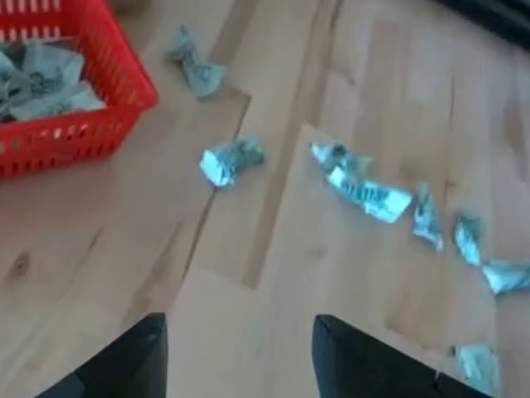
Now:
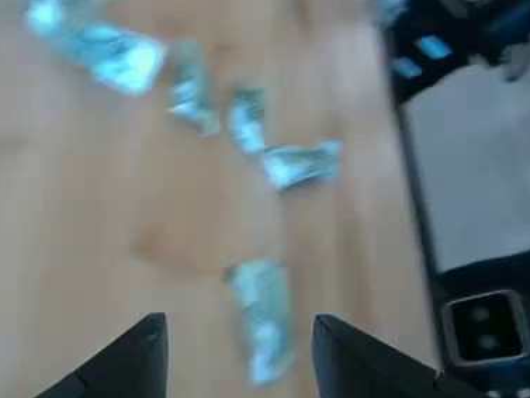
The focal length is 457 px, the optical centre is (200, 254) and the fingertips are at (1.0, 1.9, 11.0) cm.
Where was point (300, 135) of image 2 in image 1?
[512, 253]
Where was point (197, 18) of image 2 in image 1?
[425, 164]
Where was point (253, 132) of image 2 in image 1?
[472, 249]
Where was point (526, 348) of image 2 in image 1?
out of view
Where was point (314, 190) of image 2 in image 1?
[526, 298]
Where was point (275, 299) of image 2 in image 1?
[489, 378]
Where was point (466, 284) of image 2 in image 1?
out of view
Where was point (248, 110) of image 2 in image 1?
[468, 232]
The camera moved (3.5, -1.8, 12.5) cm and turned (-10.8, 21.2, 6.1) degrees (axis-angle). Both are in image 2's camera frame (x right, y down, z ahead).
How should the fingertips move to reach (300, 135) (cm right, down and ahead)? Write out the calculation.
In image 1: (512, 253)
Lens distortion: small
With the camera's turn undone = (512, 253) rotated by (10.8, -21.2, -6.1) degrees = (305, 151)
Parallax in y = 151 - 135 = 16 px
Pixels from centre = 151 - 254 = -103 px
Depth = (focal length · move down - pixels from centre · move ahead) / parallax = (457 · (-1.8) - (-103) · 12.5) / 16 = (-822.6 - (-1287.5)) / 16 = 464.9 / 16 = 29.1 cm
Right of the camera = (x - centre x) · depth / focal length = (300 - 200) · 29.1 / 457 = 6.4 cm
Down from the camera = (y - centre y) · depth / focal length = (135 - 254) · 29.1 / 457 = -7.6 cm
From the fingertips = (right, down, depth) - fingertips = (6.4, -7.6, 29.1) - (1.0, 1.9, 11.0) = (5.4, -9.5, 18.1) cm
Would the fingertips close on that exact spot? no
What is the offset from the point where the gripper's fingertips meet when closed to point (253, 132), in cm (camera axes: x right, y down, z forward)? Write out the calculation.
In image 1: (472, 249)
Lens distortion: small, but there's too little parallax to triangulate reliably
Depth ≈ 25.6 cm
Right of the camera = (x - centre x) · depth / focal length = (253 - 200) · 25.6 / 457 = 3.0 cm
Down from the camera = (y - centre y) · depth / focal length = (132 - 254) · 25.6 / 457 = -6.8 cm
From the fingertips = (right, down, depth) - fingertips = (3.0, -6.8, 25.6) - (1.0, 1.9, 11.0) = (2.0, -8.7, 14.6) cm
Would the fingertips close on that exact spot? no
